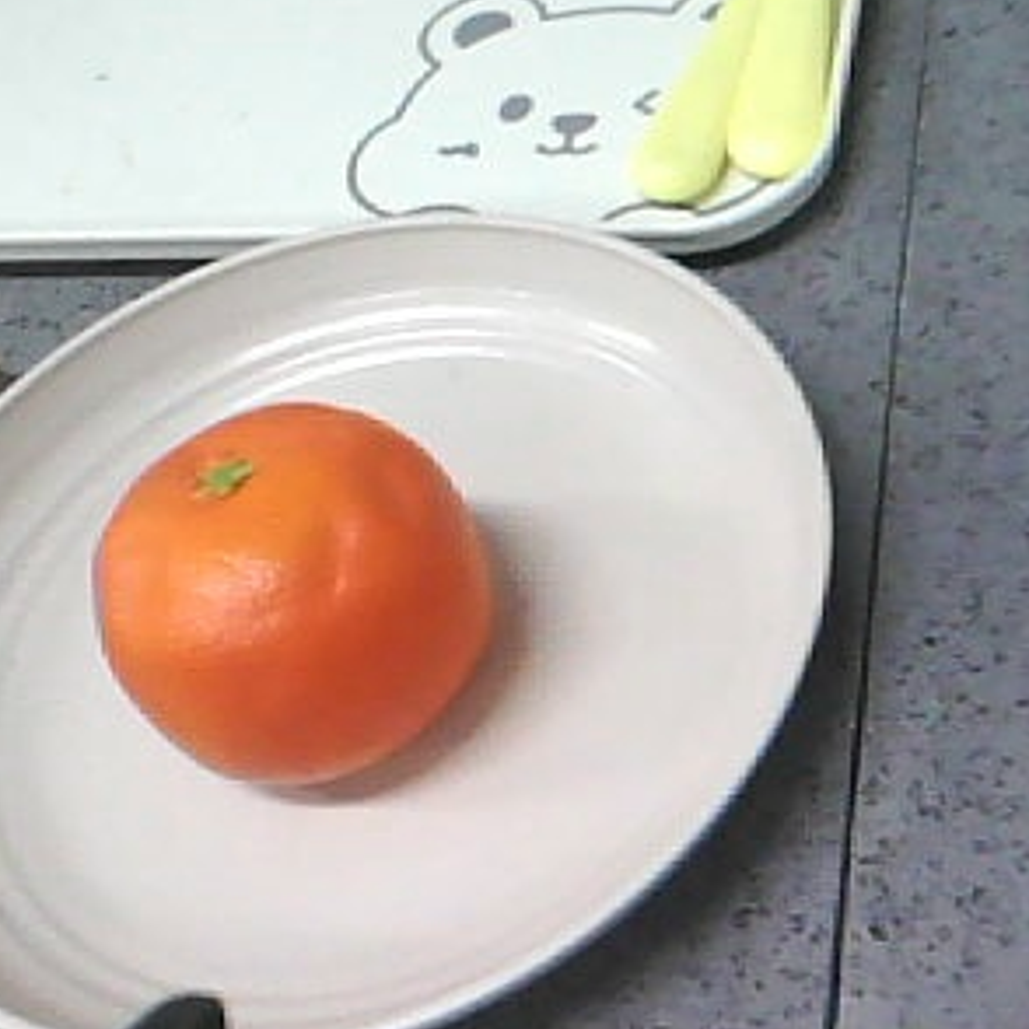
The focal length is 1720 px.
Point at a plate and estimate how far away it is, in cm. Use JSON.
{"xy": [36, 848], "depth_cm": 33.0}
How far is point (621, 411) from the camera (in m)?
0.369
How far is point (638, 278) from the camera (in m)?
0.367
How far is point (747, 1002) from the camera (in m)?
0.293
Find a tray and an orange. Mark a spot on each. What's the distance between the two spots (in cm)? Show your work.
Tray: at (197, 43), depth: about 49.1 cm
Orange: at (292, 568), depth: about 29.5 cm
Gap in the image plane: about 17.1 cm
Depth gap = 49.1 - 29.5 = 19.6 cm
Straight-line distance = sqrt(gap in the image plane^2 + depth gap^2) = sqrt(17.1^2 + 19.6^2) = 26.0 cm
